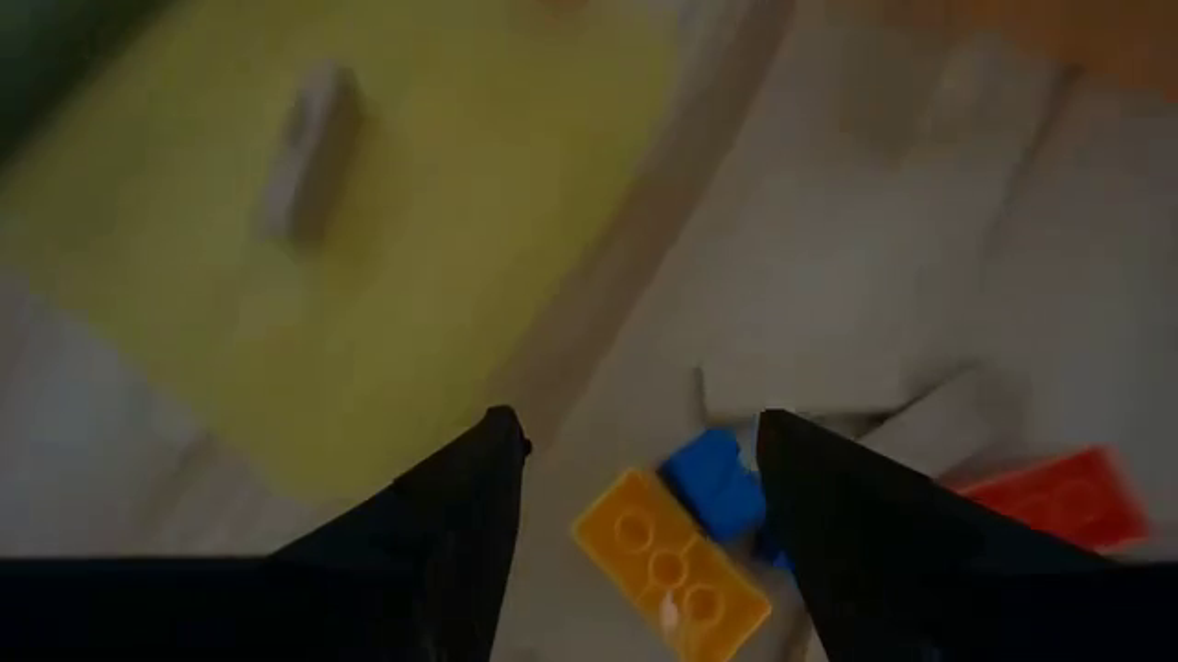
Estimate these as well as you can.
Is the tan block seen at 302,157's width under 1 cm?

No

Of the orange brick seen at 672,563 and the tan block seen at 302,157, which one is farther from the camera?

The tan block

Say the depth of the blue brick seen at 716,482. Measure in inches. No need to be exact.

Approximately 8 in

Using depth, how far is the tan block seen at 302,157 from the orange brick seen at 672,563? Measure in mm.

Approximately 204 mm

